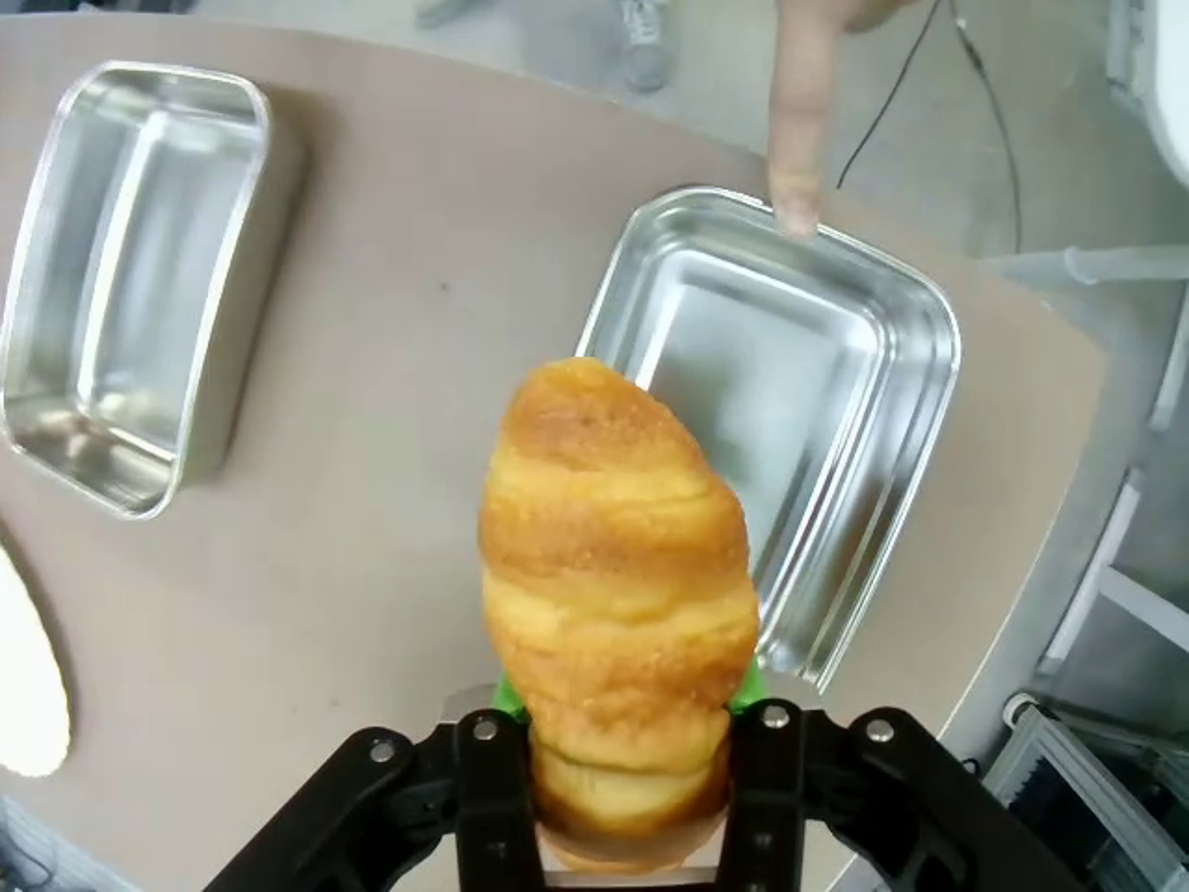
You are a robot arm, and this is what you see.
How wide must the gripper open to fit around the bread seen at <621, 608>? 4cm
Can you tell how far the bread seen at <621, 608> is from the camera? 10cm
